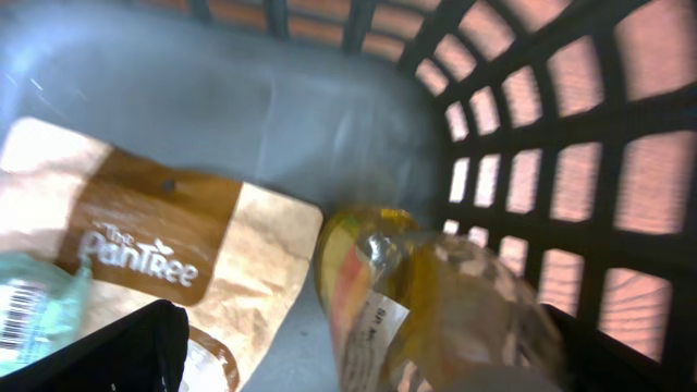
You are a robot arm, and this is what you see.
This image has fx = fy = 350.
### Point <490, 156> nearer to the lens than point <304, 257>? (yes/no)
Yes.

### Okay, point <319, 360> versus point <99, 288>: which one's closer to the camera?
point <99, 288>

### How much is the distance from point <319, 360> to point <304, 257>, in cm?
6

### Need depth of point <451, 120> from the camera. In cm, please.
17

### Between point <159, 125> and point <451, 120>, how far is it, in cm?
15

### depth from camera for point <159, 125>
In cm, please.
18

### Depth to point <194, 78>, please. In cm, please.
18

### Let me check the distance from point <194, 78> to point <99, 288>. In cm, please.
11

